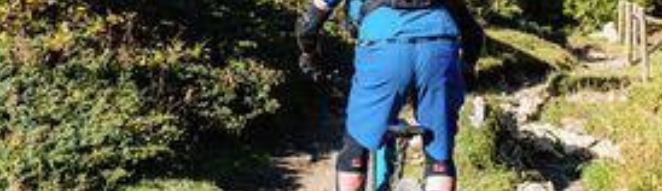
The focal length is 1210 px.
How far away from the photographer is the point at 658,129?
1502 centimetres

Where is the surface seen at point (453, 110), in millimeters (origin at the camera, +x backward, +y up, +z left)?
(-6691, -80, -674)

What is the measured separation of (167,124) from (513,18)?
20080 millimetres

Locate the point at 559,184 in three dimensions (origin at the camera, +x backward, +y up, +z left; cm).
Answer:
(-1447, -107, -273)

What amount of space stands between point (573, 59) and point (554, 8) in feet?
27.5

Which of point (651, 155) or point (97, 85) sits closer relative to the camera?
point (97, 85)

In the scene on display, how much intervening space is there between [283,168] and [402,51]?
5.98m

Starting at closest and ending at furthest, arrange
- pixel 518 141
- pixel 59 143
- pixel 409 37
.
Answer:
pixel 409 37, pixel 59 143, pixel 518 141

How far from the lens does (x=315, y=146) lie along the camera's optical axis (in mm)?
13296

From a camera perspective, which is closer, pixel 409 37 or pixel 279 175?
pixel 409 37

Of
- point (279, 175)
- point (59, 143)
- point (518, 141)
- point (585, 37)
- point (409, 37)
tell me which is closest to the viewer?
point (409, 37)

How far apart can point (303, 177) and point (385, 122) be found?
538 centimetres

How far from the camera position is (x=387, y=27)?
21.3 ft

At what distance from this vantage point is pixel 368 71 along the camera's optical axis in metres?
6.63

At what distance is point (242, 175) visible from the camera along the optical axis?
39.0ft

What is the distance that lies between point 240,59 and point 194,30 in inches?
30.2

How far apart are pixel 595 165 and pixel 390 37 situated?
904 cm

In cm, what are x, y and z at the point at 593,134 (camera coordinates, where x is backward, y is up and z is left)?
(-1701, -54, -368)

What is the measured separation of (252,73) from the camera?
13305mm

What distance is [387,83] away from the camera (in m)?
6.57

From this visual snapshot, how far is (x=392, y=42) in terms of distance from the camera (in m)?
6.50

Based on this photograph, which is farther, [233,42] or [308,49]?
[233,42]

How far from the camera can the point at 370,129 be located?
6754 millimetres
